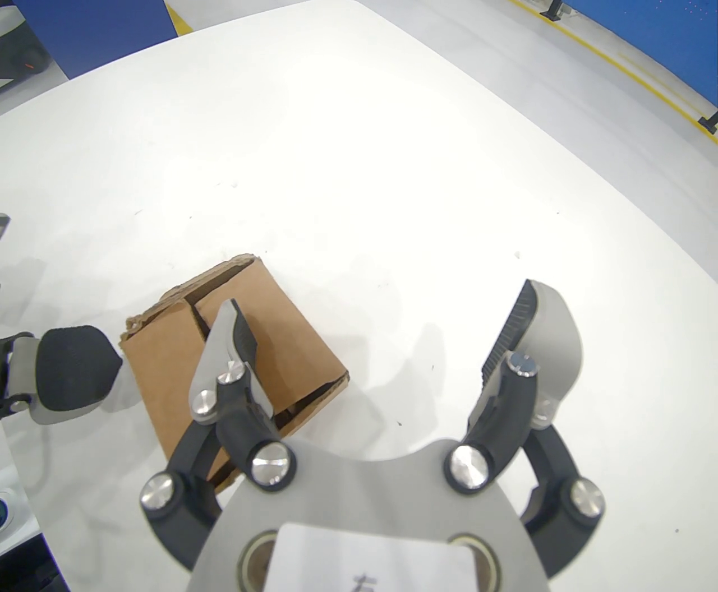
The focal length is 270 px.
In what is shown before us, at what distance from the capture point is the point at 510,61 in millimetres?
1695

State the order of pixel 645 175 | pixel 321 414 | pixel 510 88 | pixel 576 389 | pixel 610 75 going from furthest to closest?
pixel 610 75
pixel 510 88
pixel 645 175
pixel 576 389
pixel 321 414

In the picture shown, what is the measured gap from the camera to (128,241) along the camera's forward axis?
219mm

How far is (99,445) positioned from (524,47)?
271.8cm

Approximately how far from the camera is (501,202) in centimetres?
28.6

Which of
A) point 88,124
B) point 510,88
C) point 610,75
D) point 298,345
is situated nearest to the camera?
point 298,345

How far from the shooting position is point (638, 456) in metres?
0.199

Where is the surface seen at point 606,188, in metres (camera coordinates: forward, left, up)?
(0.315, -0.283, 0.113)

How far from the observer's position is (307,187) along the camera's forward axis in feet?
0.866

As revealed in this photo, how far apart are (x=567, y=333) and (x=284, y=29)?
0.528 m

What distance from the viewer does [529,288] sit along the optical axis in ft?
0.304

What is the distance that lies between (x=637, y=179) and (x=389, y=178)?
1771 mm

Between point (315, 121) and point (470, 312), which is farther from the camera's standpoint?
point (315, 121)

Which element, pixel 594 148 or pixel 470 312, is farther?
pixel 594 148

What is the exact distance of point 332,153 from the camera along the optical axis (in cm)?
28.6

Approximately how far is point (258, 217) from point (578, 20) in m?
3.446

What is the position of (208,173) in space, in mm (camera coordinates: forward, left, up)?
(257, 160, 109)

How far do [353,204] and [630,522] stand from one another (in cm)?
33.9

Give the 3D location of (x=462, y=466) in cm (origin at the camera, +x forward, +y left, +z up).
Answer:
(5.6, -1.9, -3.8)

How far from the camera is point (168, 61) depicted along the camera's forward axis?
1.054 ft

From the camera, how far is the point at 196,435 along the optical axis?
0.248 feet

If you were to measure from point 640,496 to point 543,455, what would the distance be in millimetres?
223

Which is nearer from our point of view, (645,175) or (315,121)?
(315,121)
